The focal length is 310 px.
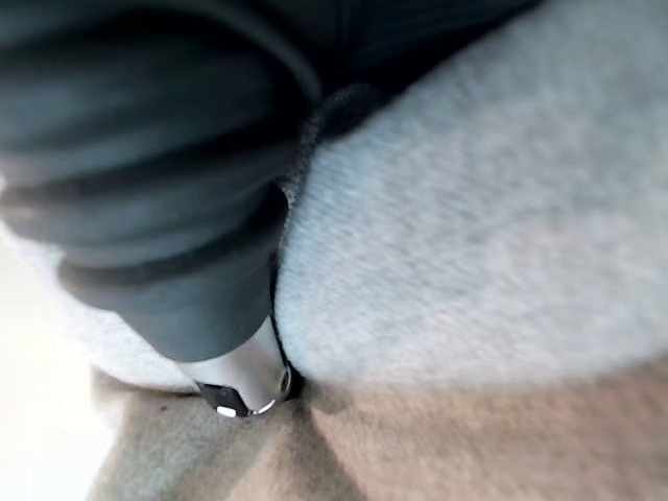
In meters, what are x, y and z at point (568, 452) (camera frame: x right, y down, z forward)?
(0.071, 0.056, 0.092)

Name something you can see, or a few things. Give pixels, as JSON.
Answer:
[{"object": "cushion", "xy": [469, 230]}]

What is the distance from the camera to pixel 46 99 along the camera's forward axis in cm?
8.1

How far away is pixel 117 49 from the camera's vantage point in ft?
0.25

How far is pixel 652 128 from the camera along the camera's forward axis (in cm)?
7.6

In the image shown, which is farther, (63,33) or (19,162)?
(19,162)

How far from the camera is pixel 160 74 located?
86mm

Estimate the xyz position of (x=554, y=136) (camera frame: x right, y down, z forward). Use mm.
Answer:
(62, -34, 85)

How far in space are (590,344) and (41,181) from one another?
6.66 inches

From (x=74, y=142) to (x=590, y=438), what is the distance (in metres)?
0.17

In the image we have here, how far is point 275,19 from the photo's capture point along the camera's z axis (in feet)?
0.31

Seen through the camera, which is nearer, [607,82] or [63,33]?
[63,33]

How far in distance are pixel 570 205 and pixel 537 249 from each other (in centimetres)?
1.5

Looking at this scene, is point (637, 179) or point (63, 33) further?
point (637, 179)

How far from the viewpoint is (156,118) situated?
0.283 ft

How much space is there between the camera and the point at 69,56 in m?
0.06

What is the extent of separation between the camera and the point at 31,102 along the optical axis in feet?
0.27
